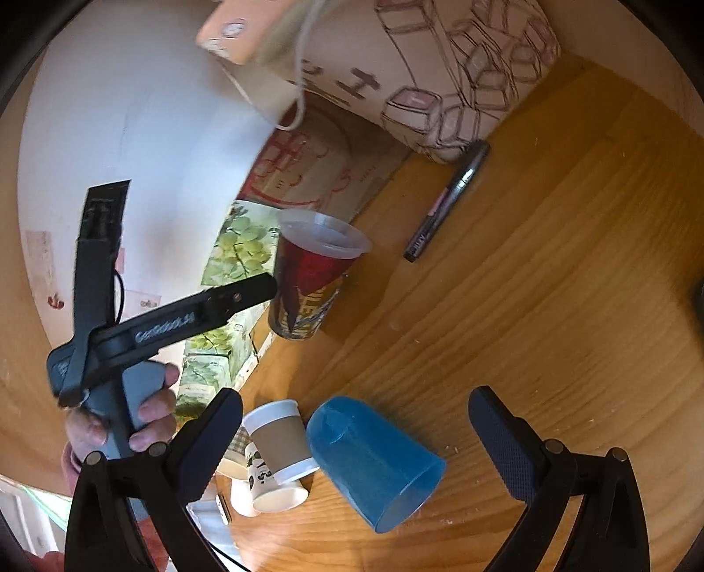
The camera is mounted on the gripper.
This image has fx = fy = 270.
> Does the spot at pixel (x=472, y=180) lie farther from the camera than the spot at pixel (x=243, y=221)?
No
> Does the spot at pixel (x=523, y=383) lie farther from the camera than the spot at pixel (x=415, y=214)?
No
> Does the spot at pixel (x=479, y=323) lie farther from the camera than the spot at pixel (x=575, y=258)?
Yes
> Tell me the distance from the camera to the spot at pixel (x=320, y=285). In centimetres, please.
22.6
